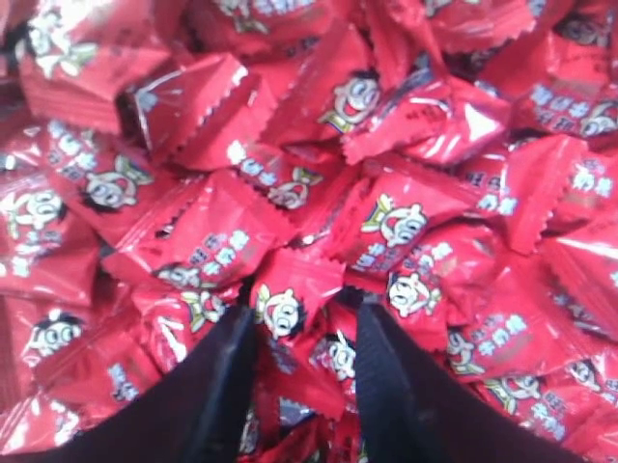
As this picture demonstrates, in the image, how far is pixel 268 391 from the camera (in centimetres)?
12.8

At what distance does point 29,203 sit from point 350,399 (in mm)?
95

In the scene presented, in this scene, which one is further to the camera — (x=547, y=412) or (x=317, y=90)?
(x=547, y=412)

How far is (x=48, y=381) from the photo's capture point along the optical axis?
0.115 m

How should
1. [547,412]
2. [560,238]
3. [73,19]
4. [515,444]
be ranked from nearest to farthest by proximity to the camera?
[515,444] → [73,19] → [560,238] → [547,412]

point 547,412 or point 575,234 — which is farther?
point 547,412

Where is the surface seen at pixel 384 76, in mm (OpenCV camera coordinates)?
(16, -28, 97)

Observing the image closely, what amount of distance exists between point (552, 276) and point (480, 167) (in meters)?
0.034

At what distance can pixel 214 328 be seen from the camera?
0.329ft

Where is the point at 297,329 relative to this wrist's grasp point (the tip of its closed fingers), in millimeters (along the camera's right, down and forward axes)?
(-2, -3, -3)

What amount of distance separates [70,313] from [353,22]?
9.2cm

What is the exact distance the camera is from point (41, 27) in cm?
8.8

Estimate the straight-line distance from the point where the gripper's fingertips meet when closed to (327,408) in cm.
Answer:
2.1

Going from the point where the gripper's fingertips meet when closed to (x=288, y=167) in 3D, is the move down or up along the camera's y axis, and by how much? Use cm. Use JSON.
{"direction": "up", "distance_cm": 4.2}

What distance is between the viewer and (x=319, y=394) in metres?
0.124

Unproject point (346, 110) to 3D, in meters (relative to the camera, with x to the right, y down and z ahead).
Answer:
(0.008, -0.022, 0.103)

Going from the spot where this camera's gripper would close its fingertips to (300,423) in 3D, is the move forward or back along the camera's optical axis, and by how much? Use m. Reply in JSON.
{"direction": "forward", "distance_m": 0.026}

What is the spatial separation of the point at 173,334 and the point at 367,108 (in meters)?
0.072

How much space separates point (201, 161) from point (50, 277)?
43 millimetres

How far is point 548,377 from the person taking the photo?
134 mm

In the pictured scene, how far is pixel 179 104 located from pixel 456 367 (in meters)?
0.098

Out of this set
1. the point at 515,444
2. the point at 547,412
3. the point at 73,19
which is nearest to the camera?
the point at 515,444

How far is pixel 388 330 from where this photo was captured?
0.328 ft

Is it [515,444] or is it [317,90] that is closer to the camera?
[515,444]

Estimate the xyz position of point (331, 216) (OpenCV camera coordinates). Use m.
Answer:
(0.006, 0.001, 0.122)

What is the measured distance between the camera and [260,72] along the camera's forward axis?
108mm

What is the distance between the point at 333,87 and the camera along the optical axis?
9.8 cm
